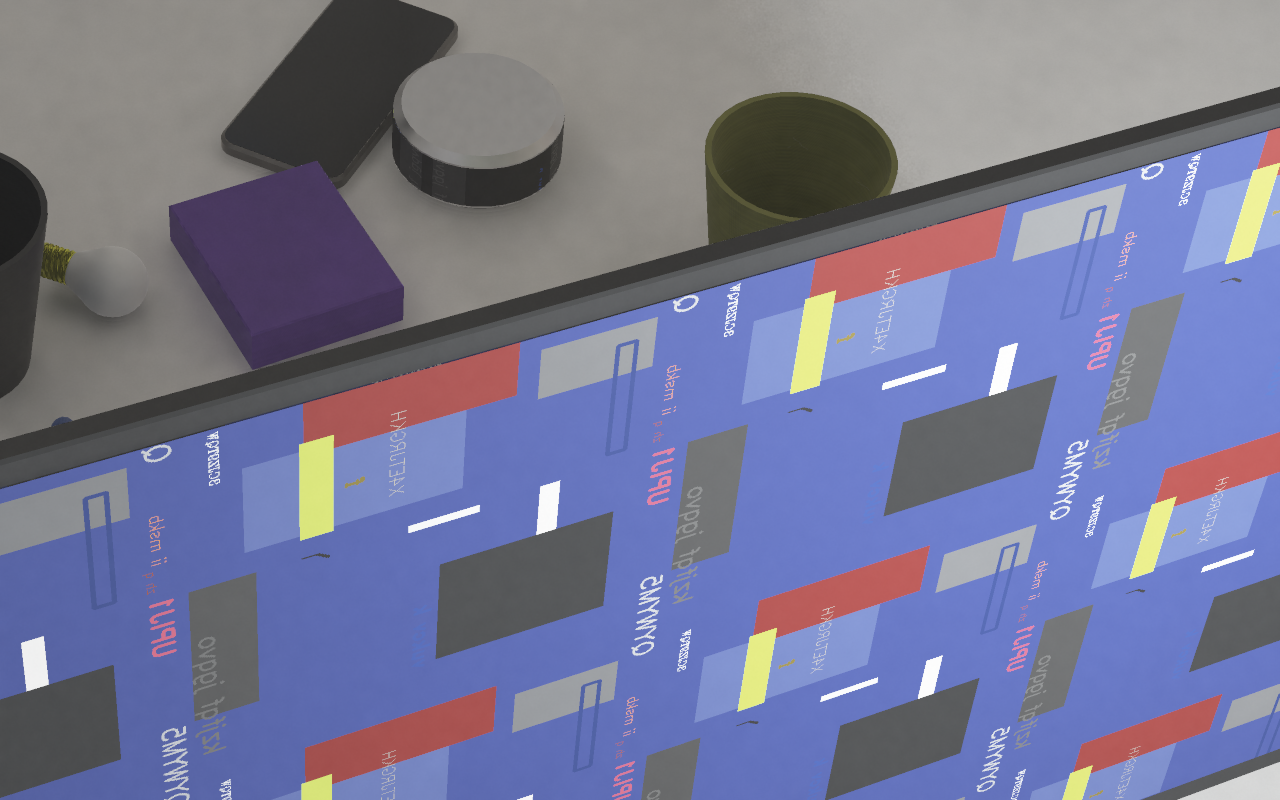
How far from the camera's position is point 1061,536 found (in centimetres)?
99.8

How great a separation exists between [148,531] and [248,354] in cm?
61.9

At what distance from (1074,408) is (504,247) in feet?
1.886

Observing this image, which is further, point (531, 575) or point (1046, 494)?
point (1046, 494)

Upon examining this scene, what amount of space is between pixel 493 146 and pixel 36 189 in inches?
9.34

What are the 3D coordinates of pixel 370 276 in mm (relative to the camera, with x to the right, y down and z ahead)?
(-127, -58, 1425)

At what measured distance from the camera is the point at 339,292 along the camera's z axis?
1.417 meters

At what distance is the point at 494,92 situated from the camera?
4.937ft

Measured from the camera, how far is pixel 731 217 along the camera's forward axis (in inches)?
53.93

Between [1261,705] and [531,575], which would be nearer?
[531,575]

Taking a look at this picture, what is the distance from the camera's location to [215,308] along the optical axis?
1433mm

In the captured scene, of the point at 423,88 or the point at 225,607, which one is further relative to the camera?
the point at 423,88

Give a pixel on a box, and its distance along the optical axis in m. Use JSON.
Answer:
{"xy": [286, 264], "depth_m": 1.427}

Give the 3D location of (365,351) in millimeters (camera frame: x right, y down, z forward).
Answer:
(-71, -13, 787)

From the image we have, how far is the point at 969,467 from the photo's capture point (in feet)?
3.100

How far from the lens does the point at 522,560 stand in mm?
875

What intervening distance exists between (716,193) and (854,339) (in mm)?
507

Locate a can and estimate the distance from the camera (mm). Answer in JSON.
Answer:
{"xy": [477, 130], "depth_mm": 1485}

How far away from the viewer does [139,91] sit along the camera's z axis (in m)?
1.537
